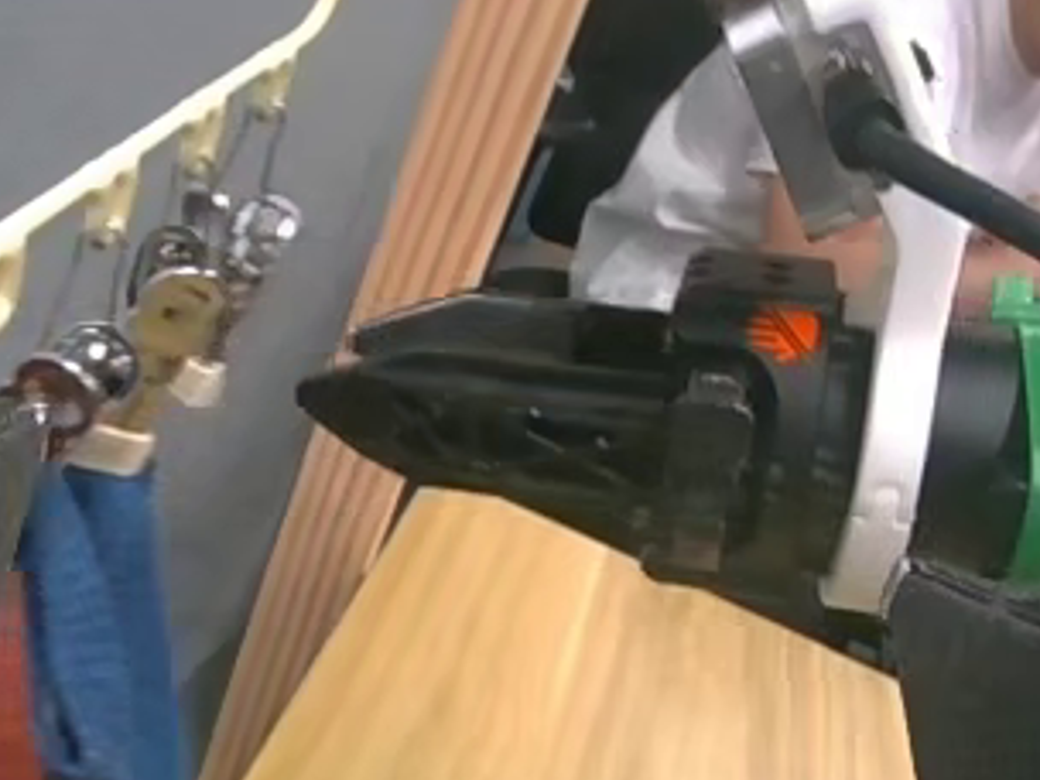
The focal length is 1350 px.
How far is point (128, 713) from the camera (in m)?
0.248
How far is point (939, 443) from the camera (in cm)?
22.9
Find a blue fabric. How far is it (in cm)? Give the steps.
Pixel: (111, 744)
Endpoints: (32, 684), (174, 664)
Apparent size = sqrt((174 - 32)^2 + (684 - 664)^2) = 143 px
Real size ≈ 2.7 cm
Distance = focal length * real size / apparent size = 1350 * 2.7 / 143 = 25.5 cm
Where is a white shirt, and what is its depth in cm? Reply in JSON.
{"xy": [1031, 128], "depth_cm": 114.2}
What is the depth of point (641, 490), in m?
0.235
